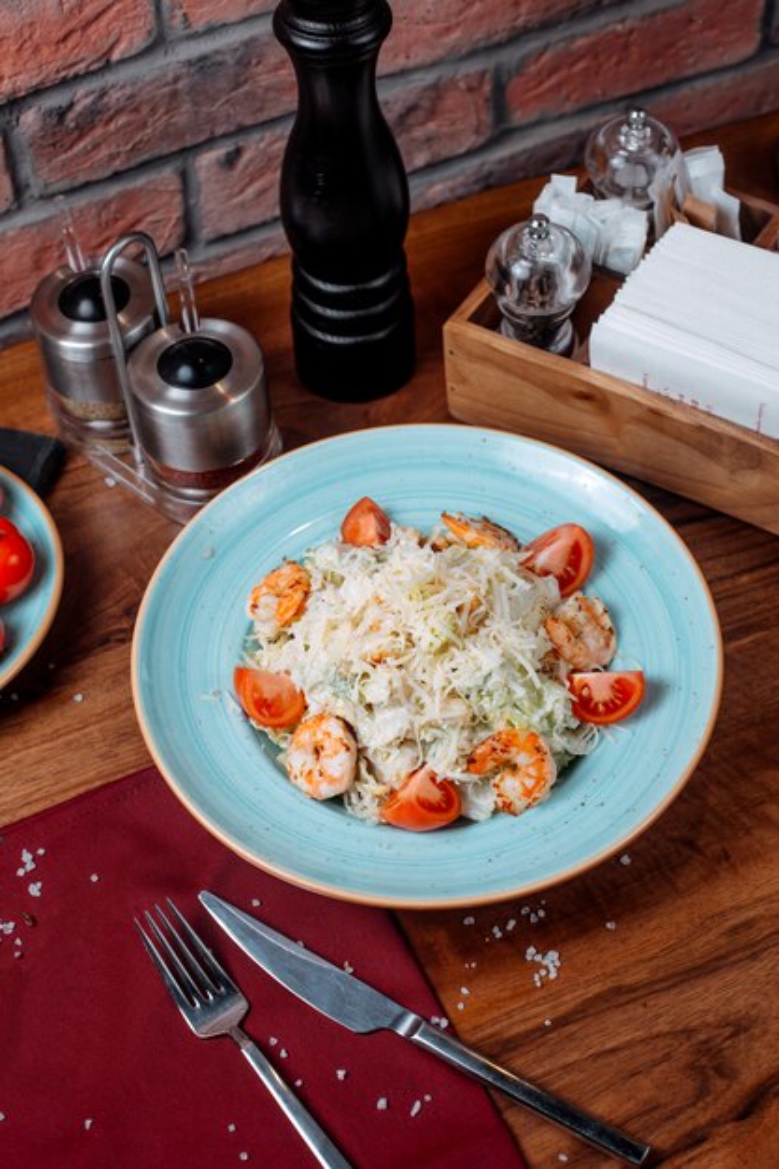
Input: The blue ceramic plate located at (419,493) is how far from the camera?
Output: 1.094 meters
Input: The metal knife is how far from the camera?
Output: 0.929 meters
Input: Point (464,725) is how far from the camera?
Output: 0.981 meters
Input: Point (707,897) is how far from the camera?
Output: 0.968 meters
Input: Point (537,409) is how far from the camera?
Output: 1.122 meters
Input: Point (664,434) is how far from the camera?
Output: 1.084 meters
Input: Distance, the blue ceramic plate located at (419,493) to the metal knife located at (402,1022)?
Output: 0.287 meters
